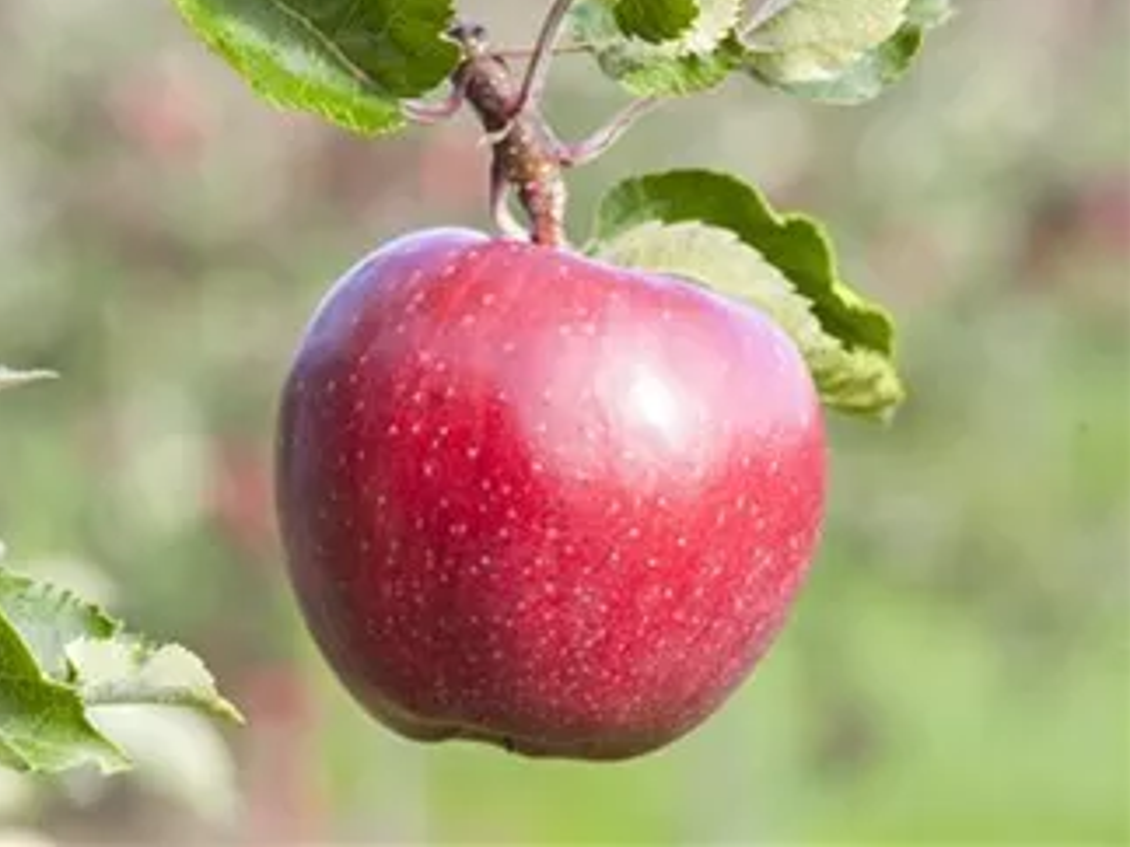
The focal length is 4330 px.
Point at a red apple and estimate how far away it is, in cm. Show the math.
Position in the image: (544, 491)
Edge pixels: (285, 407), (802, 575)
Size in pixels = sqrt((802 - 285)**2 + (575 - 407)**2) = 544 px
Physical size ~ 8.0 cm
Depth = focal length * physical size / size in pixels = 4330 * 8.0 / 544 = 63.7 cm
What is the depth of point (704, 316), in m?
0.645
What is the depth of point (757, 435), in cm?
64.3
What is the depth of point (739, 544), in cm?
64.3
